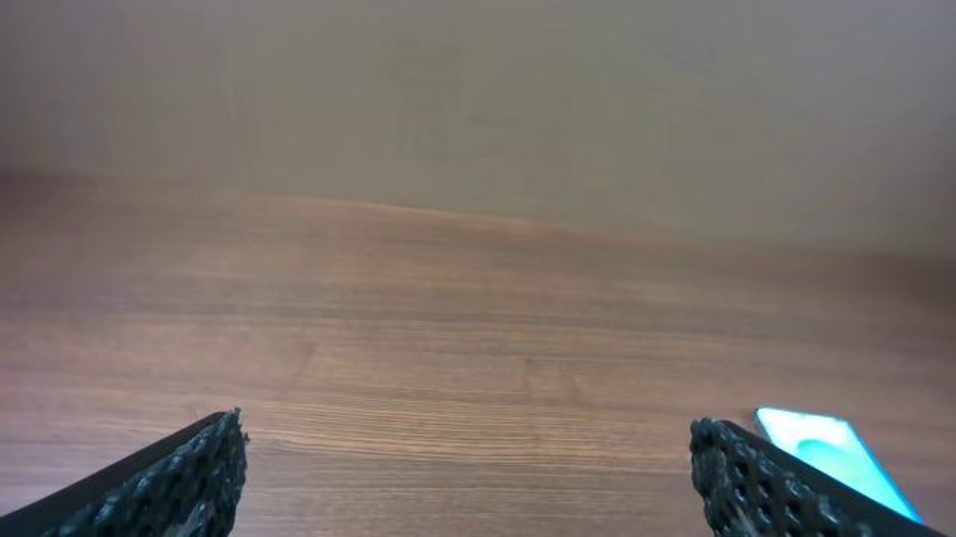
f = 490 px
EE-frame vertical error the phone at 817,439 = 18.5 cm down
the phone at 817,439 depth estimate = 33.9 cm
the phone at 817,439 sideways correction = 24.0 cm to the right
